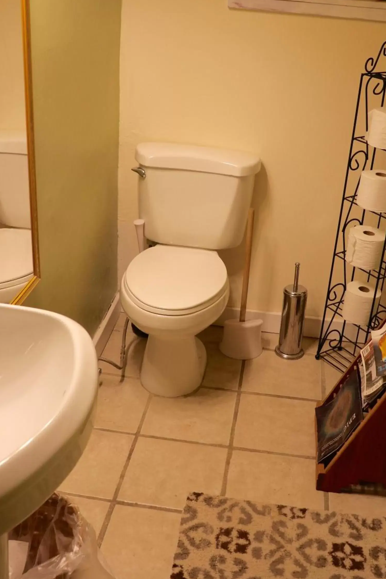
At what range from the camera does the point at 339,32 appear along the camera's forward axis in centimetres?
220

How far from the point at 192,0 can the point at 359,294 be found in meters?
1.23

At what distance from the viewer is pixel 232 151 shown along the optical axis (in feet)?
7.95

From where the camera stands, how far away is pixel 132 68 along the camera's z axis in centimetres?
240

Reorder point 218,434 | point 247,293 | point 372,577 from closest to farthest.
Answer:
point 372,577
point 218,434
point 247,293

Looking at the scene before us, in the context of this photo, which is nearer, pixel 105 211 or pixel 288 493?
pixel 288 493

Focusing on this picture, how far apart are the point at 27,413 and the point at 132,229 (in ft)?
5.31

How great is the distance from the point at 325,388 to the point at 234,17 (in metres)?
1.43

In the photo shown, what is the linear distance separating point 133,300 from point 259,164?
2.40ft

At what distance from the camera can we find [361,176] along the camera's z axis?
2.17 meters

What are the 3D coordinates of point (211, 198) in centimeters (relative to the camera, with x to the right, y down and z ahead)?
(7, -34, 237)

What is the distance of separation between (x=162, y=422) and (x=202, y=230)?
733 mm

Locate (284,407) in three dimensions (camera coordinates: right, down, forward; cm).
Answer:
(33, 43, 232)

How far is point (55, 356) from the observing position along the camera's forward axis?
1165 millimetres

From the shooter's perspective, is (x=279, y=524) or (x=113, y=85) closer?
(x=279, y=524)

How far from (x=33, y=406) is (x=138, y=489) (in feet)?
2.93

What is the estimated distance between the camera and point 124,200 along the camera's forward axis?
2.65 metres

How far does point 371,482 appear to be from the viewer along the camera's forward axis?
195cm

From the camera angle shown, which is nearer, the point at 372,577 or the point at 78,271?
the point at 372,577

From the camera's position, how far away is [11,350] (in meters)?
1.23

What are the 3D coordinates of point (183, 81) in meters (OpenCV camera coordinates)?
(-0.04, -0.80, 2.39)

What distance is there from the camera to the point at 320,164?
2430mm

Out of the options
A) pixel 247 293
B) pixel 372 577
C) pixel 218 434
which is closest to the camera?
pixel 372 577
